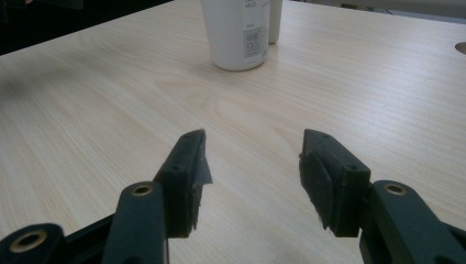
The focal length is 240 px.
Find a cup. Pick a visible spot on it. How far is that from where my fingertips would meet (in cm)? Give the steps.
Where the fingertips would meet: pixel (251, 145), depth ~ 11.2 cm
Cup: pixel (236, 33), depth ~ 24.2 cm
Forward = object depth - fingertip depth = 24.2 - 11.2 = 13.0 cm
Right of the fingertips ~ -0.5 cm
Down from the fingertips ~ -10.6 cm
Total distance = sqrt(forward**2 + right**2 + down**2) = sqrt(13.0**2 + (-0.5)**2 + (-10.6)**2) = 16.8 cm
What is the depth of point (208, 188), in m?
0.164
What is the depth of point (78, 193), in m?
0.169
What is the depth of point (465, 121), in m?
0.191
